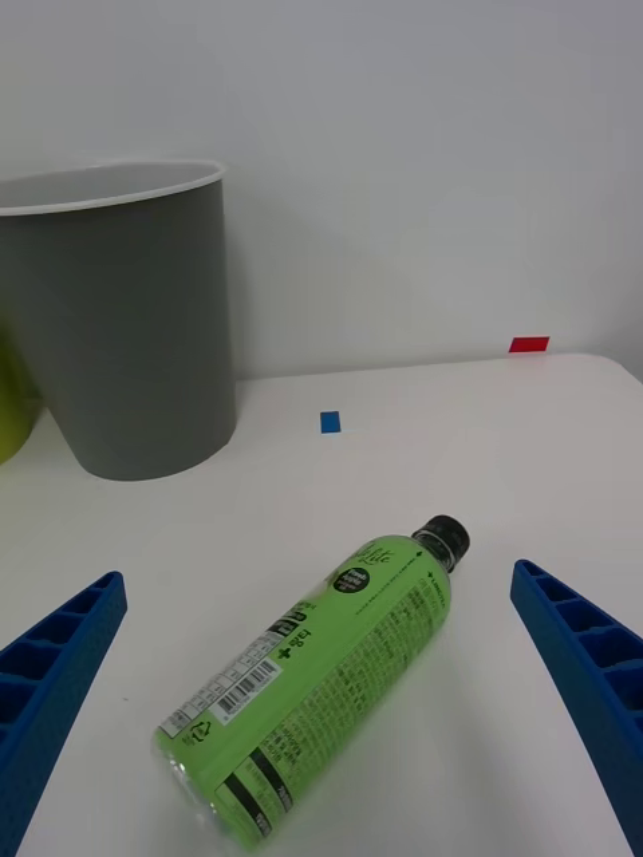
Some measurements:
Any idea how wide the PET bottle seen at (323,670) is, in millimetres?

It measures about 61 millimetres.

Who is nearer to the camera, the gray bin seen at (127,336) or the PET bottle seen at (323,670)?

The closer one is the PET bottle.

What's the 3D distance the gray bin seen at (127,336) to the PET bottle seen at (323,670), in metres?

It's about 0.264 metres.

